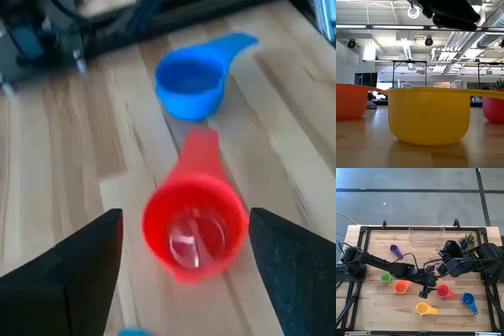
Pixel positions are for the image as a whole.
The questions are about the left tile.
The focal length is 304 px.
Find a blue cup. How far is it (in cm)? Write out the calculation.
Location: (188, 84)
Endpoints: (170, 114), (217, 37)
Span in the image = sqrt((217 - 170)^2 + (114 - 37)^2) = 90 px
True span ≈ 10.3 cm
Depth = focal length * true span / span in the image = 304 * 10.3 / 90 = 34.8 cm
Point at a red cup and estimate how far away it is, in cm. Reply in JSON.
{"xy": [195, 228], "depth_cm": 27.1}
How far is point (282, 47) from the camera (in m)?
0.386
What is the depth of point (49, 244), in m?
0.293
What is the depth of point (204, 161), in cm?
26.0
